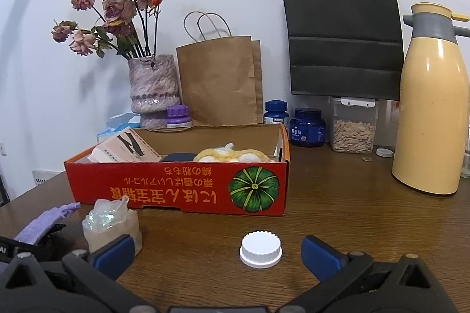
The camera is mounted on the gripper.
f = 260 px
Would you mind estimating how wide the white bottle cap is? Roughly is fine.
4 centimetres
